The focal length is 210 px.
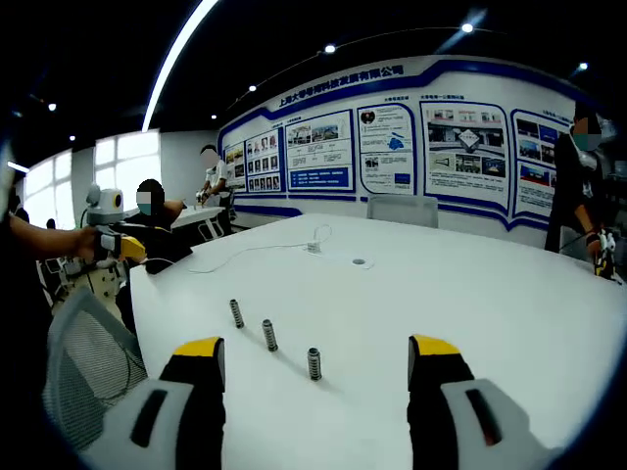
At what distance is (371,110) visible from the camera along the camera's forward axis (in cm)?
196.1

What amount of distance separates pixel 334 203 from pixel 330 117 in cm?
116.7

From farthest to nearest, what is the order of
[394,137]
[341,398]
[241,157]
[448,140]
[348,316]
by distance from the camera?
[241,157], [394,137], [448,140], [348,316], [341,398]

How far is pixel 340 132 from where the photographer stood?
2.30m

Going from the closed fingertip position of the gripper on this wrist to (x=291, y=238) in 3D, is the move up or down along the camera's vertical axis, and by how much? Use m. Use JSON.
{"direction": "up", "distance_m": 0.078}

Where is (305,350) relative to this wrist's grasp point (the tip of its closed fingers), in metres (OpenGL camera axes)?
(-0.023, -0.108, -0.167)

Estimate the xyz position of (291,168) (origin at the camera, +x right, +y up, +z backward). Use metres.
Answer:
(-0.389, 1.112, -2.976)

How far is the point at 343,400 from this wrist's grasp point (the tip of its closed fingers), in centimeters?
15.7

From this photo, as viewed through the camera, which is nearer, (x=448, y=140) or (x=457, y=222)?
(x=448, y=140)

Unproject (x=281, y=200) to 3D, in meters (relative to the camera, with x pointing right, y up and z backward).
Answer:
(-0.584, 0.692, -3.318)

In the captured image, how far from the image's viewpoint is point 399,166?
2.00 meters

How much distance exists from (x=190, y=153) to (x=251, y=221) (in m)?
2.30

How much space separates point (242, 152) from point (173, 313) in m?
4.01

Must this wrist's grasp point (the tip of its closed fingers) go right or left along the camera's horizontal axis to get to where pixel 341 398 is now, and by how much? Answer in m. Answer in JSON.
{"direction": "right", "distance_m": 0.027}

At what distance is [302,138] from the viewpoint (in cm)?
268.8

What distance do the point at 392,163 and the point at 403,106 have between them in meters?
0.68

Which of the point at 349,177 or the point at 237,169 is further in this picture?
the point at 237,169

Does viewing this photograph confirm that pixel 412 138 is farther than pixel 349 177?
No

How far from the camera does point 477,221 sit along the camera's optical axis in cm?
160.4

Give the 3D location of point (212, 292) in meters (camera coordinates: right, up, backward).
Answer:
(-0.266, -0.127, -0.463)

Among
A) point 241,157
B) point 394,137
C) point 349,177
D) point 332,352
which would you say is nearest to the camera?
point 332,352

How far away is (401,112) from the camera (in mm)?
1768

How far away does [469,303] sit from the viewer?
35.0 centimetres

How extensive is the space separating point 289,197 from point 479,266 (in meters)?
2.95

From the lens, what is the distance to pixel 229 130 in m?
3.80

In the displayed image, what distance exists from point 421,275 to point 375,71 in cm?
247.9

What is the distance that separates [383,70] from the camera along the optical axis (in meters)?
1.68
